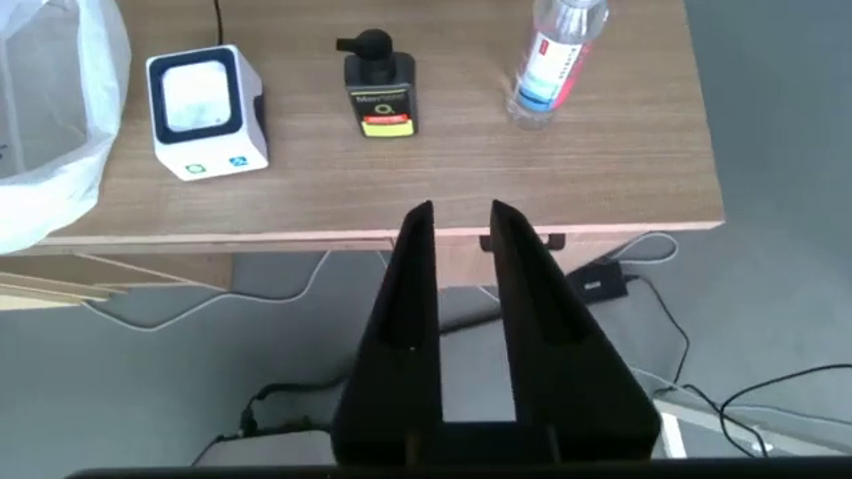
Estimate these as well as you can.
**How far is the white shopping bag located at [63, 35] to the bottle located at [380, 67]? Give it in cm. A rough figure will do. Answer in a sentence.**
The segment joining the white shopping bag located at [63, 35] and the bottle located at [380, 67] has a length of 42 centimetres.

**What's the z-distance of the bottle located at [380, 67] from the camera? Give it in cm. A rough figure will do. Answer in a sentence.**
The depth of the bottle located at [380, 67] is 38 centimetres.

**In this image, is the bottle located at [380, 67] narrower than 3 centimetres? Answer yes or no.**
no

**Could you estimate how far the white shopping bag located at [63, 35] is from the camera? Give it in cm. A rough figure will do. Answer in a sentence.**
The camera sees the white shopping bag located at [63, 35] at a depth of 51 centimetres.

